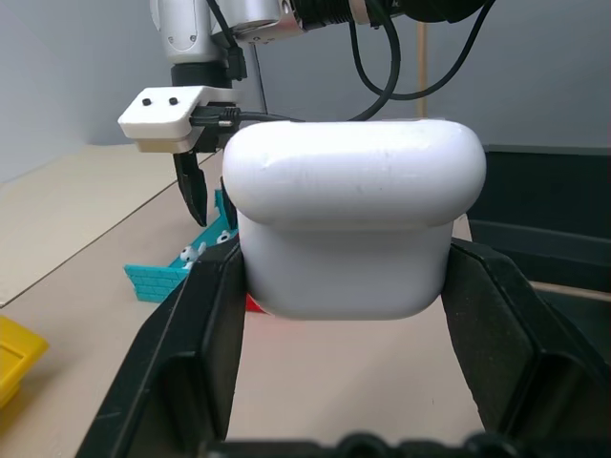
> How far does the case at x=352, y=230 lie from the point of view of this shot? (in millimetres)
Along the camera's viewing axis, the case at x=352, y=230 is 80 millimetres out.
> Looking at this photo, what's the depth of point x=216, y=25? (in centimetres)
The z-distance from the camera to point x=216, y=25 is 27.3 centimetres.
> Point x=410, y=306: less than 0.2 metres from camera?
yes
